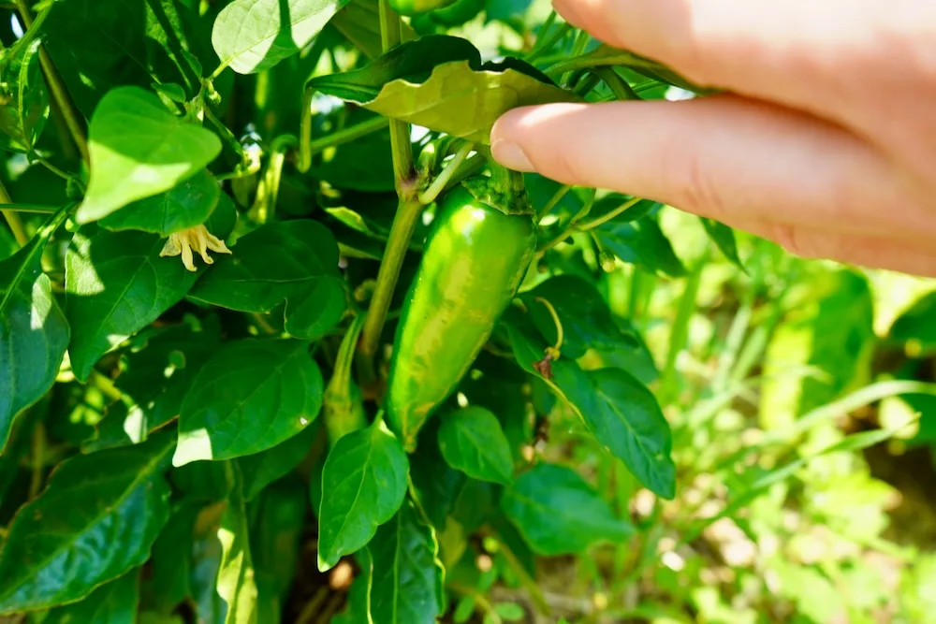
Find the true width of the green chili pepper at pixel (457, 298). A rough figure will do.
approx. 3 cm
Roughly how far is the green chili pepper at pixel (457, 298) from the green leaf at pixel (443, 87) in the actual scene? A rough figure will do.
approx. 8 cm
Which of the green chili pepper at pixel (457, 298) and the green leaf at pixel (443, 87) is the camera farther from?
the green chili pepper
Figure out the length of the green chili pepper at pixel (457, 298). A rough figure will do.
approx. 8 cm
